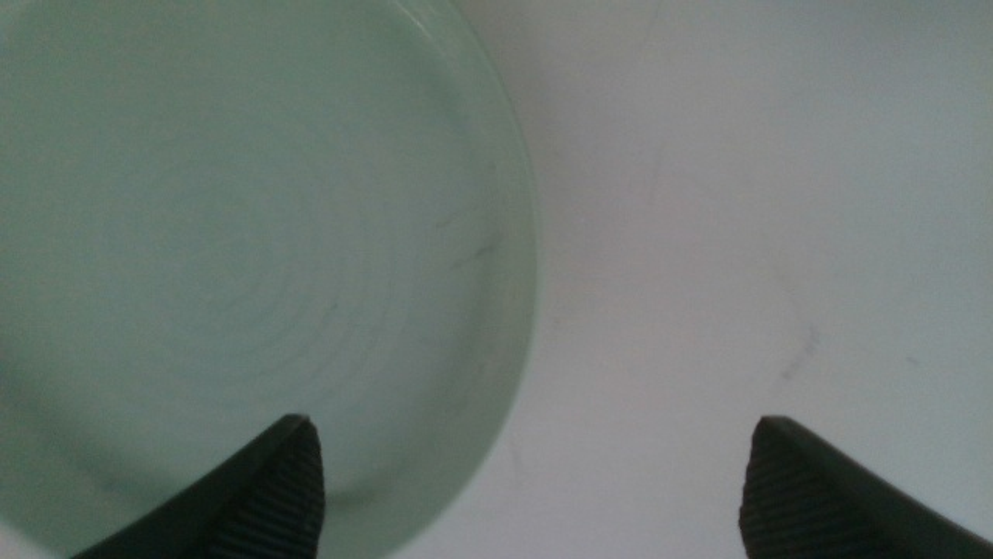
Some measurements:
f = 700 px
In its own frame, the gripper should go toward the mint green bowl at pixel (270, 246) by 6.9 centimetres left and 1.2 centimetres up.
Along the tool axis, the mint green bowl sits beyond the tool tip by 8.3 centimetres.
